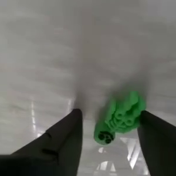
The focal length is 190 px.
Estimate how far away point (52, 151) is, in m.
0.060
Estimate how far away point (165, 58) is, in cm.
9.3
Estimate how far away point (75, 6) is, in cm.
8.4
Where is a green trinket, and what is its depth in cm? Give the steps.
Position in the image: (119, 117)
Edge pixels: (94, 131), (144, 101)
Size in the image = sqrt((144 - 94)^2 + (131 - 101)^2) = 58 px
Actual size: about 3.2 cm
Depth = focal length * actual size / size in the image = 190 * 3.2 / 58 = 10.5 cm
